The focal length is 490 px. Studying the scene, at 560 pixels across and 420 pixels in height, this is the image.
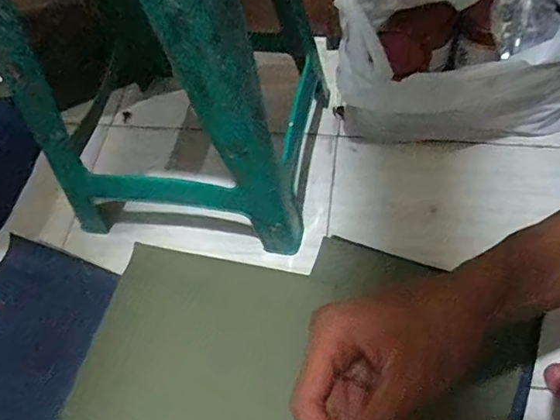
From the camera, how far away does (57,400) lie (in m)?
0.659

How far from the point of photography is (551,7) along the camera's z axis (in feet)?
2.202

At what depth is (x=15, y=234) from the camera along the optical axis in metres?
0.800

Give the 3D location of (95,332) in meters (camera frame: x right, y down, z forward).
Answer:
(-0.252, 0.171, 0.707)

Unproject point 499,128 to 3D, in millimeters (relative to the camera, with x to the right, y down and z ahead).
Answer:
(363, -134, 790)

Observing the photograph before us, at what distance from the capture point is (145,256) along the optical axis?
75.5cm

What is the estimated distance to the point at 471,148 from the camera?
805 millimetres

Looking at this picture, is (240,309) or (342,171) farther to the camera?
(342,171)

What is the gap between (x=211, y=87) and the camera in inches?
20.33

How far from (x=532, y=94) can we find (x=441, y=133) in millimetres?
146

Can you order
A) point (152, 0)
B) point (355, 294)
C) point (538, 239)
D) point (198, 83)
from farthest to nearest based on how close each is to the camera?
point (355, 294) > point (198, 83) > point (152, 0) > point (538, 239)

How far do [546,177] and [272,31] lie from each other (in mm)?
503

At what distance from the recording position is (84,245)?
778 mm

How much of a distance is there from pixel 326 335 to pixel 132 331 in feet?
1.670

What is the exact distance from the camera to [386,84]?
675 millimetres

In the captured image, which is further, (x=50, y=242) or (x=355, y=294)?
(x=50, y=242)

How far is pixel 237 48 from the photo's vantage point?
51.0 cm

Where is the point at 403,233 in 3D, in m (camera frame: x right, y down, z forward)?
(0.195, 0.037, 0.748)

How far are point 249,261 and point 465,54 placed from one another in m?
0.483

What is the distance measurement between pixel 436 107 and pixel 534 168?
0.201 meters

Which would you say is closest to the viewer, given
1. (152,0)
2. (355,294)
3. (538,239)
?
(538,239)

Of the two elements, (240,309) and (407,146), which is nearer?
(240,309)

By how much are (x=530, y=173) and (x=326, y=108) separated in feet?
1.182
